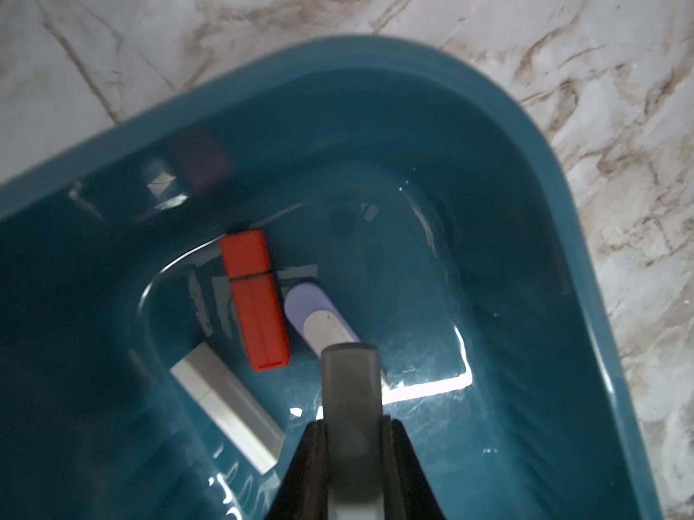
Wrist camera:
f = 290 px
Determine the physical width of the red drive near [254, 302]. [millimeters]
17 millimeters
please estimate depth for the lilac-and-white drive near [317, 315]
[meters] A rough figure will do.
0.12 meters
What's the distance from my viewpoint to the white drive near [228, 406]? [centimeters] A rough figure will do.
12 centimeters
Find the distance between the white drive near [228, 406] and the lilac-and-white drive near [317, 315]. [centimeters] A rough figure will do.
5 centimeters
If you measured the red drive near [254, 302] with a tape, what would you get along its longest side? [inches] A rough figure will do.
2 inches
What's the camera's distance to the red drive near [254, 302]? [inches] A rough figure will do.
5 inches
